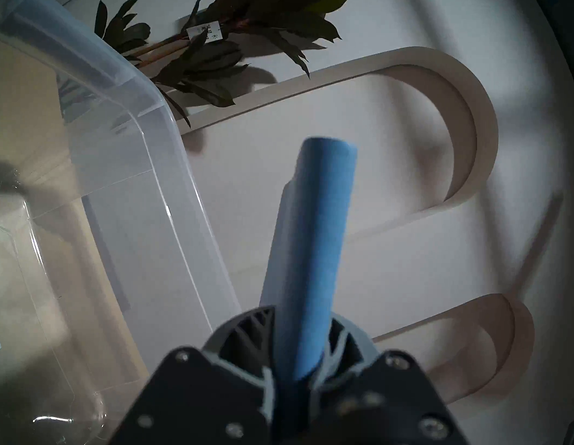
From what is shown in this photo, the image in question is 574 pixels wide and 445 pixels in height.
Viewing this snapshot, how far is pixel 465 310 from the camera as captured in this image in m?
1.42

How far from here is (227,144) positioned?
4.532 feet

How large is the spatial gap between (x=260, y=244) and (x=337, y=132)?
718mm

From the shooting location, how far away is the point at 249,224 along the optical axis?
55.25 inches

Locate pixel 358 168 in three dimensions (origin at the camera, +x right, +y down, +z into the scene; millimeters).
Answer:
(376, -287, 1376)

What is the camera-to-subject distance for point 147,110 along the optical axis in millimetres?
287

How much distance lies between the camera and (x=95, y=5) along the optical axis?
3.785 ft

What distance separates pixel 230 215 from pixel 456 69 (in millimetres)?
1400

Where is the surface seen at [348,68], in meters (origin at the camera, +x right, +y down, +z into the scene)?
(0.293, -0.742, 1.219)

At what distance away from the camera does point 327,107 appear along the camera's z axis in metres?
1.36

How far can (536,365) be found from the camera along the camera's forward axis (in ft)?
4.09

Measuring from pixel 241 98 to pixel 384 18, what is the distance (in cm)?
78.5

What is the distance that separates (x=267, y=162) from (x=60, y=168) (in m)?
1.13

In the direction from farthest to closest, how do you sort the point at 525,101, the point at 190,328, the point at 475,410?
1. the point at 475,410
2. the point at 525,101
3. the point at 190,328

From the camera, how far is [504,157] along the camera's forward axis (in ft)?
3.84

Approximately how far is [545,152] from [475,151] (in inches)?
15.39

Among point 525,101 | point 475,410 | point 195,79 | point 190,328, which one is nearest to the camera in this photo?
point 190,328

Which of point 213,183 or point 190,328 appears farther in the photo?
point 213,183

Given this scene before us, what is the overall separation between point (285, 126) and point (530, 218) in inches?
54.27

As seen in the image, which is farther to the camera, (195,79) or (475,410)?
(475,410)

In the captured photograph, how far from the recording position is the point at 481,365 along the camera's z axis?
4.752ft

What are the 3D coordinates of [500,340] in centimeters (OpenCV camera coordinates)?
(136.5, 74.9, 143.5)

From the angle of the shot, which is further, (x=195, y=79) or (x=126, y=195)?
(x=195, y=79)
